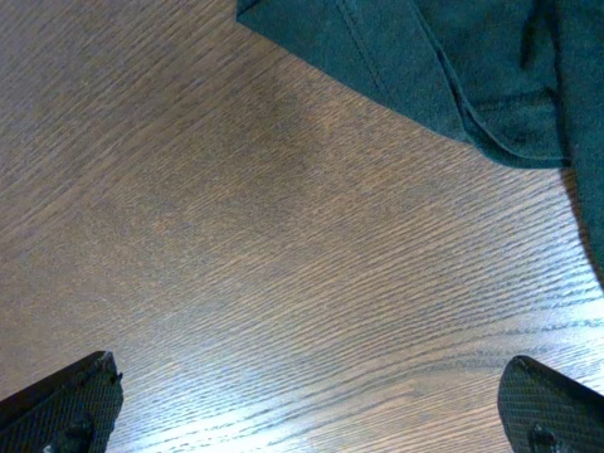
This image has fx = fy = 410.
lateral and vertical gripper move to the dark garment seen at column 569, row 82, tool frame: Right 9.5 centimeters; up 5.7 centimeters
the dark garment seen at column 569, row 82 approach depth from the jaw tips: 8.5 centimeters
